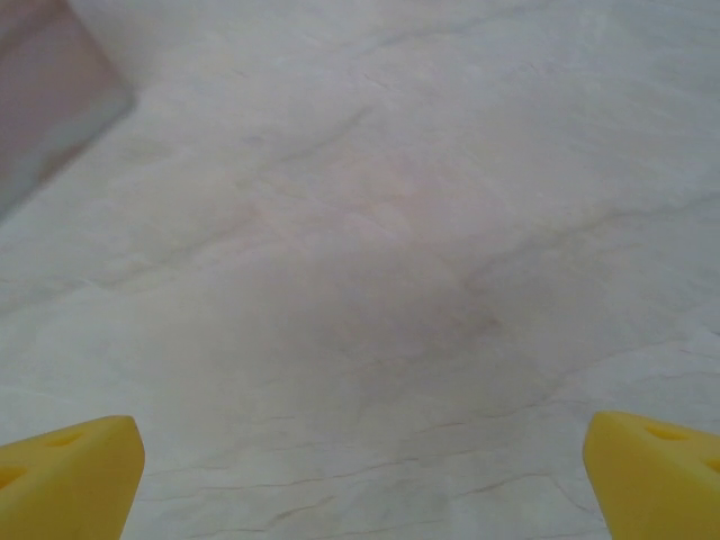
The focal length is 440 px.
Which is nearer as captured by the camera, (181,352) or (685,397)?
(685,397)

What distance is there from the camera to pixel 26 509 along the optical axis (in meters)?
0.064

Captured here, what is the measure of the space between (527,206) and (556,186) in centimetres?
2.0

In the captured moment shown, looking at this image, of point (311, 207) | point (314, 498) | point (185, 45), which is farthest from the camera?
point (185, 45)

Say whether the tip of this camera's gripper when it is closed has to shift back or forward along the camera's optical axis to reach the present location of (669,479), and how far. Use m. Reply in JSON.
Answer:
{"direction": "back", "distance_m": 0.023}

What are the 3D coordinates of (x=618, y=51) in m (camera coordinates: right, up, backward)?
(0.160, 0.134, -0.266)

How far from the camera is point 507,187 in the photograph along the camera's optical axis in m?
0.232

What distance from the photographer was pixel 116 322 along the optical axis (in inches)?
8.77

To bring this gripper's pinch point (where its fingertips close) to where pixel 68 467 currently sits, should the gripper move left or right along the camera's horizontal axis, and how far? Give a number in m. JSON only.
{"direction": "left", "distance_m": 0.049}

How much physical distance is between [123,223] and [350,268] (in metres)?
0.135

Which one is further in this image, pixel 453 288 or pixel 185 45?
pixel 185 45

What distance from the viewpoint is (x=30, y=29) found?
223 millimetres

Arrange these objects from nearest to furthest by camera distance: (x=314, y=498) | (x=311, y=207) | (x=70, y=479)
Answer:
(x=70, y=479)
(x=314, y=498)
(x=311, y=207)

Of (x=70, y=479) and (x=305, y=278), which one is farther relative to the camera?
(x=305, y=278)

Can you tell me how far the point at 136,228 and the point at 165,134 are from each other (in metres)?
0.069

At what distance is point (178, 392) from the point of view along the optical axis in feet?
0.667

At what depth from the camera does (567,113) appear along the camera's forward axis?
24.9 centimetres

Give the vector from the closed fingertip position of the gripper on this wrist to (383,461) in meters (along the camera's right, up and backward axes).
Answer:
(0.010, -0.043, -0.088)

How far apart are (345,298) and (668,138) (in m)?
0.193

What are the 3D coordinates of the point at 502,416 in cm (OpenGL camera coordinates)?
(6.2, -6.1, -18.4)

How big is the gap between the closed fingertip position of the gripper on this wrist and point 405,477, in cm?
9.9

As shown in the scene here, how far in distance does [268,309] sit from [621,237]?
175mm

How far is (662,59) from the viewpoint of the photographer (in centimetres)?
26.0

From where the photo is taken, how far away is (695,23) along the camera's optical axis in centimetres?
26.9

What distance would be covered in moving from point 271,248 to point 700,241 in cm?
20.9

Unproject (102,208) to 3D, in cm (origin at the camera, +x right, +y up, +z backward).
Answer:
(-14.7, 3.7, -25.6)

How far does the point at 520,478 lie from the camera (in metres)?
0.173
